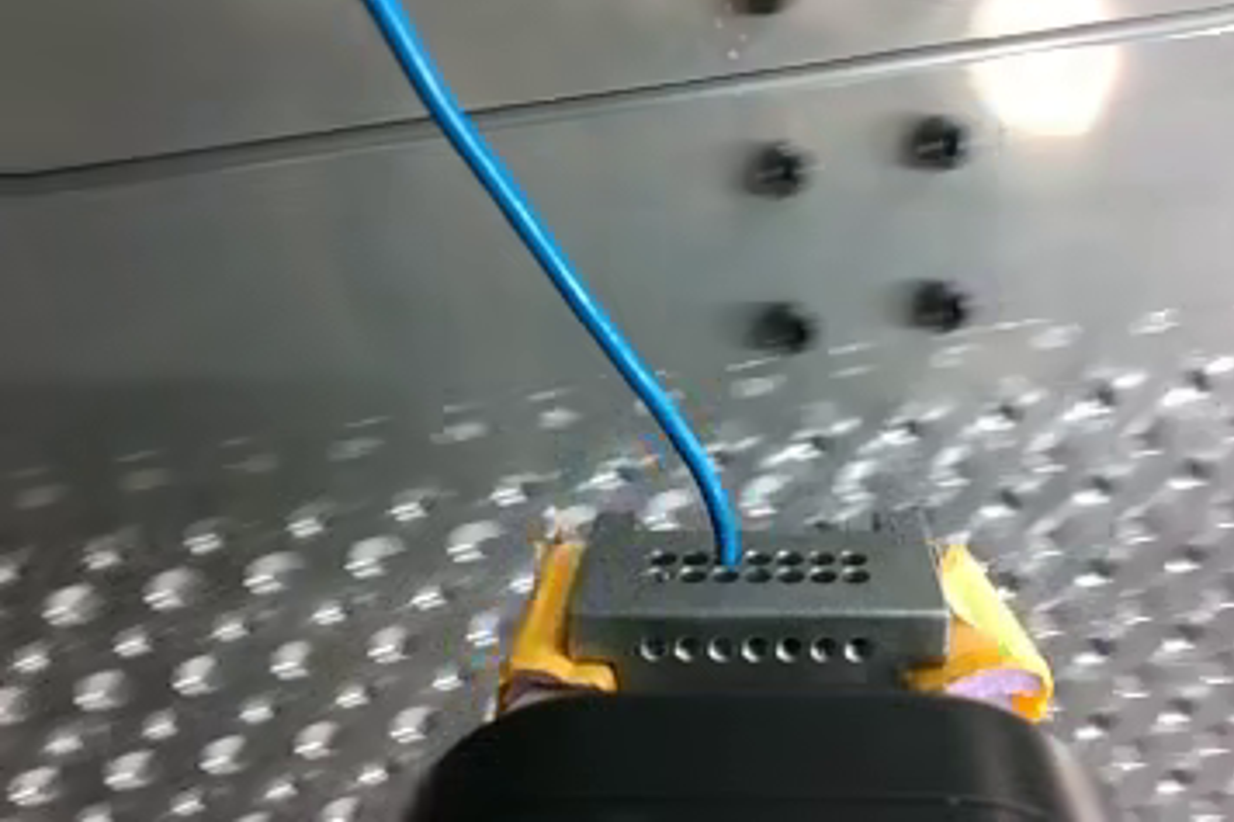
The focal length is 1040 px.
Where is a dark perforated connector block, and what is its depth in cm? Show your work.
Position in the image: (823, 619)
Opposite edges: (573, 603), (941, 603)
Span in the image = 941 − 573 = 368 px
Real span ≈ 4.0 cm
Distance from the camera = focal length × real span / span in the image = 1040 × 4.0 / 368 = 11.3 cm
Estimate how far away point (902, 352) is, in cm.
20.7
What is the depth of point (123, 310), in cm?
19.0
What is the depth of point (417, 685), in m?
0.222
